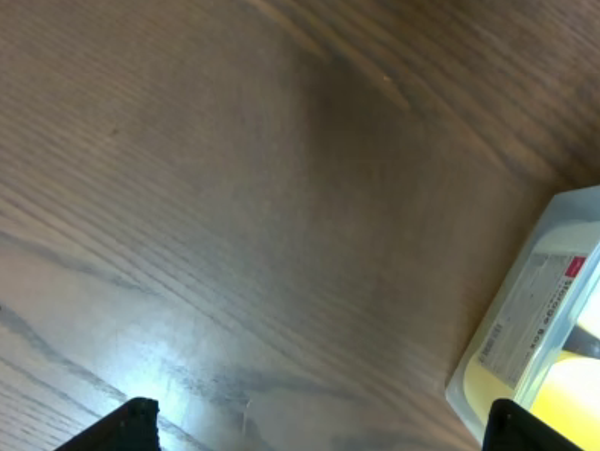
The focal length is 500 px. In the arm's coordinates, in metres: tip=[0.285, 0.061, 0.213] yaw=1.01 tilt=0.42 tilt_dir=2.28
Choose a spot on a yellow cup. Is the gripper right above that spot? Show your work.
Yellow cup: pixel (590, 404)
Where the gripper would land: (267, 284)
Offset right in the image ≈ 0.163 m
Offset up in the image ≈ -0.053 m
Image right, in the arm's axes = (cos(yaw), sin(yaw)) = (cos(1.01), sin(1.01)) = (0.532, 0.847)
Image up, in the arm's axes = (-sin(yaw), cos(yaw)) = (-0.847, 0.532)
Move = offset right * image right + offset up * image up = 0.163 * (0.532, 0.847) + (-0.053) * (-0.847, 0.532) = (0.132, 0.110) m
New position = tip + move = (0.285, 0.061) + (0.132, 0.110) = (0.417, 0.171) m
Length of the move = sqrt(0.132^2 + 0.110^2) = 0.172 m
Lined up (within 0.02 m)? 0.172 >= 0.02, so no
